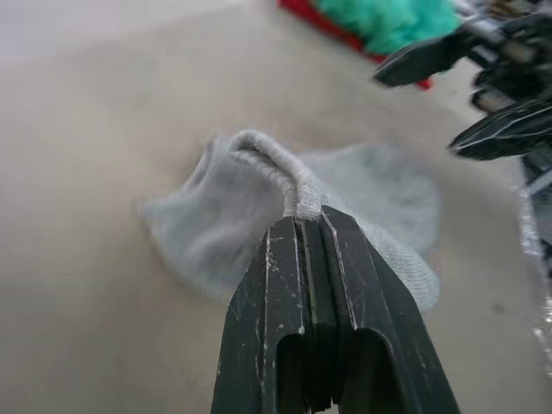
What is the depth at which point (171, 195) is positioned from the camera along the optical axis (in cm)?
14.8

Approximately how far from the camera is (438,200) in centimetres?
23.1

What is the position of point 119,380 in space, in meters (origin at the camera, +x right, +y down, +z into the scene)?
(-0.048, 0.053, 0.101)

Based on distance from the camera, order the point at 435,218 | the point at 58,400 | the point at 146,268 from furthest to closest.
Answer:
1. the point at 435,218
2. the point at 146,268
3. the point at 58,400

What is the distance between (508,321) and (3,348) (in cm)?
22.4

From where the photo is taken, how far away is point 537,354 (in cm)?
17.7

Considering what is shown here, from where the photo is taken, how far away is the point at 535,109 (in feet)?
0.560

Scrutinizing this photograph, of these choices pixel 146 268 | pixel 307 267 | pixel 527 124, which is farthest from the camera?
pixel 527 124

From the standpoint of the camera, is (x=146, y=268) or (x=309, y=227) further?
(x=146, y=268)

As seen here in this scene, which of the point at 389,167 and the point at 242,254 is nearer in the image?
the point at 242,254

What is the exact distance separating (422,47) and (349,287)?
0.219 metres

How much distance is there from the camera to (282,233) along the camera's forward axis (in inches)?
2.95

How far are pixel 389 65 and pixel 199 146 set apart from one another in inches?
5.42

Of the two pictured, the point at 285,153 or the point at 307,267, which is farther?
the point at 285,153

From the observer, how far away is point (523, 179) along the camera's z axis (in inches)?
12.58

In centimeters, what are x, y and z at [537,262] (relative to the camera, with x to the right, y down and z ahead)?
(18.1, 4.0, 23.3)

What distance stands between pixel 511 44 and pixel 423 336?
0.725 feet

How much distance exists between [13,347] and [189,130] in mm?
121

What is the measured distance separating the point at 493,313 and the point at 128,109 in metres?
0.223

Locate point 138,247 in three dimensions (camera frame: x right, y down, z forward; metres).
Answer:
(-0.052, 0.016, 0.128)

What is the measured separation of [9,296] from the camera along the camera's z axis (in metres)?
0.104

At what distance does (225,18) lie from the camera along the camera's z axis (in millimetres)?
286

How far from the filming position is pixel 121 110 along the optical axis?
0.565ft
